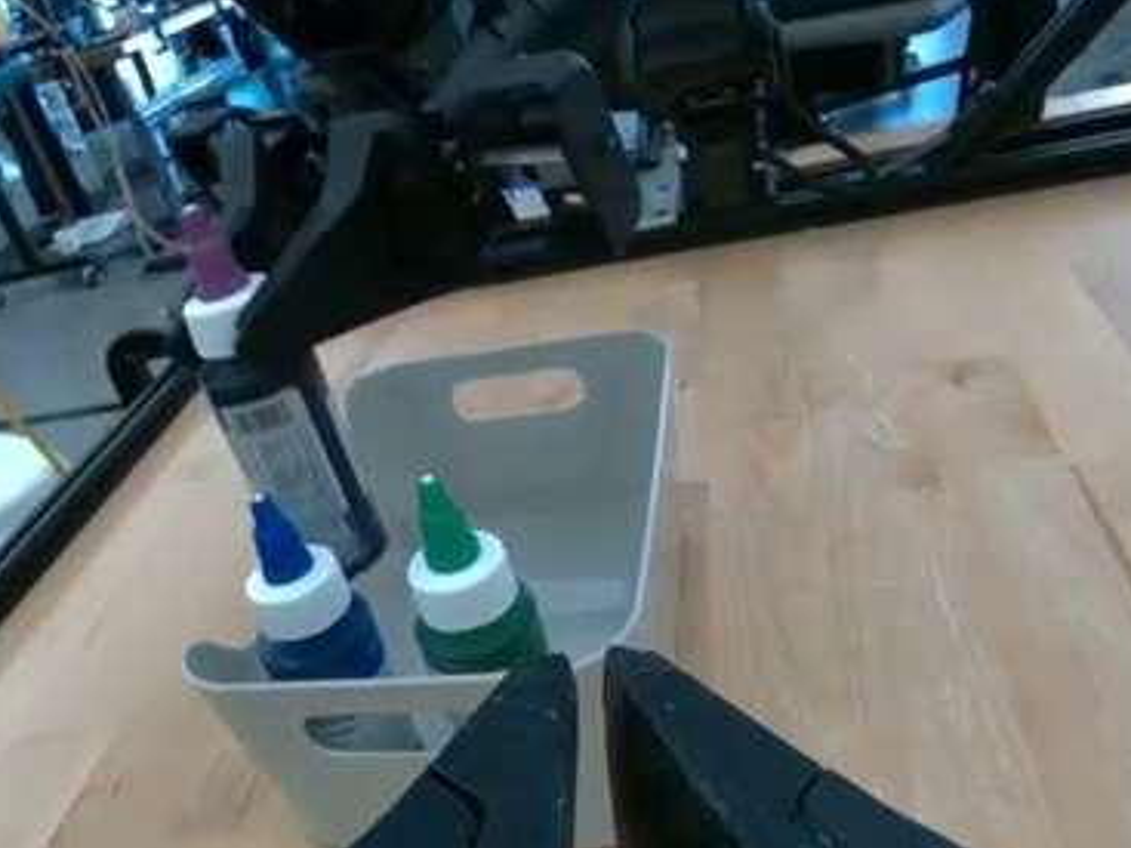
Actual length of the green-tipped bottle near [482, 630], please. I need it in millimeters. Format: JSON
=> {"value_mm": 53}
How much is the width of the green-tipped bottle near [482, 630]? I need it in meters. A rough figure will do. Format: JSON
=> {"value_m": 0.03}
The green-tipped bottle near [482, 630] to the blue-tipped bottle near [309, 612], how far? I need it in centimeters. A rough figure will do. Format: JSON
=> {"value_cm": 5}
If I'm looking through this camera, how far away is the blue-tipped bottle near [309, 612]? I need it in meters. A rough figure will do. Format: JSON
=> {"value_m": 0.28}
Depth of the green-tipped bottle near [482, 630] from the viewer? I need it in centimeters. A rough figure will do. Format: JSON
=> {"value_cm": 27}
